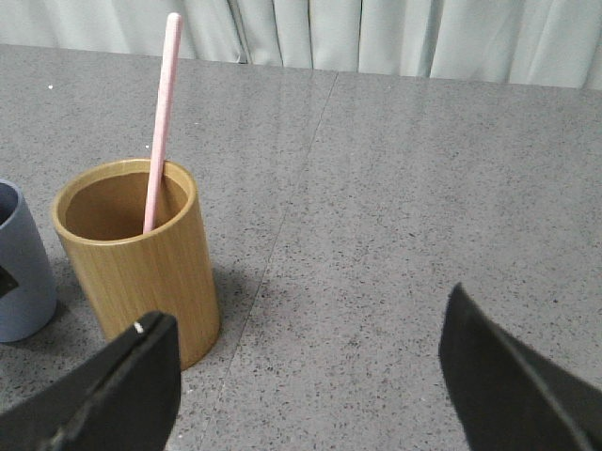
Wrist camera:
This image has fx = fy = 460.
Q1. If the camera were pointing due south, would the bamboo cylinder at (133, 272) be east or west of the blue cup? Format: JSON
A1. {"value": "west"}

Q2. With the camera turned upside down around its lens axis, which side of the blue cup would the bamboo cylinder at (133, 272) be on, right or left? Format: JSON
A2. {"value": "left"}

